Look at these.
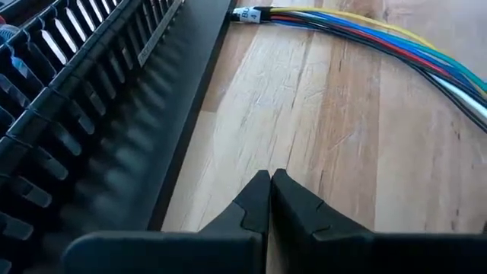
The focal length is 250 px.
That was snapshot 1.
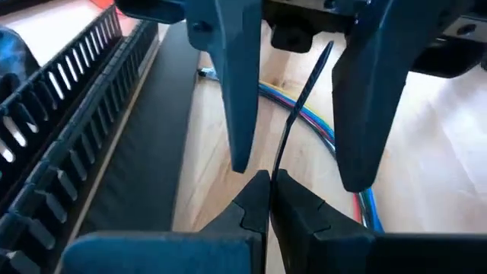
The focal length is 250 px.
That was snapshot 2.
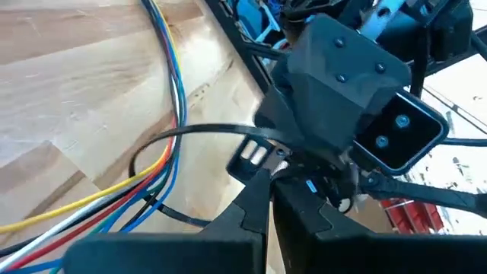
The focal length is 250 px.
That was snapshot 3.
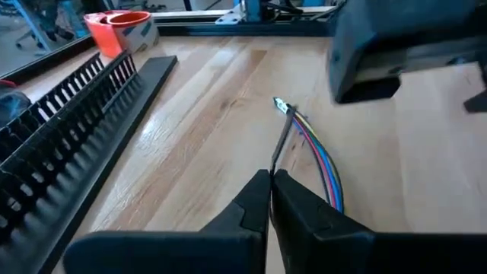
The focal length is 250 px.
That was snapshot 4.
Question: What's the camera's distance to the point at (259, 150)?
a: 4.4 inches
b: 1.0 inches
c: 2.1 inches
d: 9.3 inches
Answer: d

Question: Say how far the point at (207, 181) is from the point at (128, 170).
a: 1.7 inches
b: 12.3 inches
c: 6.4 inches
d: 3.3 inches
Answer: d

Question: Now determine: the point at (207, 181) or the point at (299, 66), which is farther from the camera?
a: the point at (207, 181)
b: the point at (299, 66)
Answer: b

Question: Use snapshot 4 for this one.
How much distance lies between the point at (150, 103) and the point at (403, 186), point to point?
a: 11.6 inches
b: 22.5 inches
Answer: a

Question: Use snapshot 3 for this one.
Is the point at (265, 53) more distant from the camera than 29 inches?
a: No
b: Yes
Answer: a

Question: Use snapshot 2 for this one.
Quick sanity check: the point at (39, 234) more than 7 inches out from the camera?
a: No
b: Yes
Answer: a

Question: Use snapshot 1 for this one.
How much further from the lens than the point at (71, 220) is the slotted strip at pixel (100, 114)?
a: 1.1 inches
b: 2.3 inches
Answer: a

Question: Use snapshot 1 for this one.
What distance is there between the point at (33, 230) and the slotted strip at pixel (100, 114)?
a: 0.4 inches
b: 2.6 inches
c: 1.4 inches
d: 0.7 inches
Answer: b

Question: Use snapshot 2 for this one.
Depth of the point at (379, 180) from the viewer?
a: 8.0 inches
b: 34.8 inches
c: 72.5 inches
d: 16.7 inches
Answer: a

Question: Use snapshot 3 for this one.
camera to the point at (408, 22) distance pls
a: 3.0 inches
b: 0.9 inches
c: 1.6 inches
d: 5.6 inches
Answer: d

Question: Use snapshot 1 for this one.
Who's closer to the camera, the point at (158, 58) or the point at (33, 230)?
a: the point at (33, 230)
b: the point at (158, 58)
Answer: a

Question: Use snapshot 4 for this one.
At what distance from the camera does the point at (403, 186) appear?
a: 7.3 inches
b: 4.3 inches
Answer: a

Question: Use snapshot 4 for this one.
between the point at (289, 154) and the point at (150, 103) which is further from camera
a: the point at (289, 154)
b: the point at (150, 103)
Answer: b

